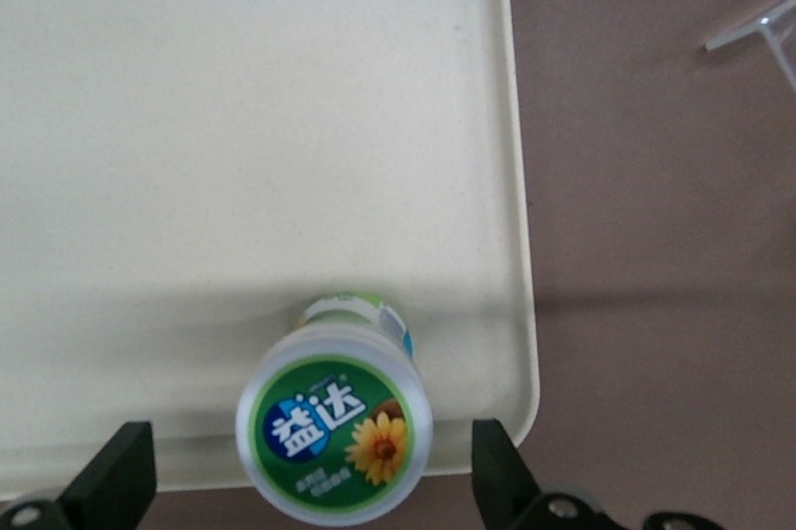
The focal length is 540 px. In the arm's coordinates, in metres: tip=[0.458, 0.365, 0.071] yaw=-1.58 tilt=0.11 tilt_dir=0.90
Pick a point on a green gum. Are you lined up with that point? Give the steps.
Green gum: pixel (334, 442)
Spot straight below the gripper: (318, 425)
Error right in the picture ~ 0.005 m
Error up in the picture ~ -0.003 m
Picture right, in the arm's axes = (cos(yaw), sin(yaw)) = (cos(-1.58), sin(-1.58)) = (-0.009, -1.000)
Picture up, in the arm's axes = (-sin(yaw), cos(yaw)) = (1.000, -0.009)
Move = error right * picture right + error up * picture up = 0.005 * (-0.009, -1.000) + (-0.003) * (1.000, -0.009) = (-0.003, -0.005) m
Goal = tip + move = (0.458, 0.365) + (-0.003, -0.005) = (0.455, 0.360) m
Length of the move = sqrt((-0.003)**2 + (-0.005)**2) = 0.006 m
Lined up (within 0.02 m)? 0.006 < 0.02, so yes
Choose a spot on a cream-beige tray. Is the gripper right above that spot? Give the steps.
Cream-beige tray: pixel (177, 114)
Spot straight below the gripper: (318, 425)
Error right in the picture ~ -0.067 m
Error up in the picture ~ 0.102 m
Picture right, in the arm's axes = (cos(yaw), sin(yaw)) = (cos(-1.58), sin(-1.58)) = (-0.009, -1.000)
Picture up, in the arm's axes = (-sin(yaw), cos(yaw)) = (1.000, -0.009)
Move = error right * picture right + error up * picture up = -0.067 * (-0.009, -1.000) + 0.102 * (1.000, -0.009) = (0.103, 0.066) m
Goal = tip + move = (0.458, 0.365) + (0.103, 0.066) = (0.561, 0.431) m
Length of the move = sqrt(0.103**2 + 0.066**2) = 0.122 m
Lined up (within 0.02 m)? 0.122 >= 0.02, so no
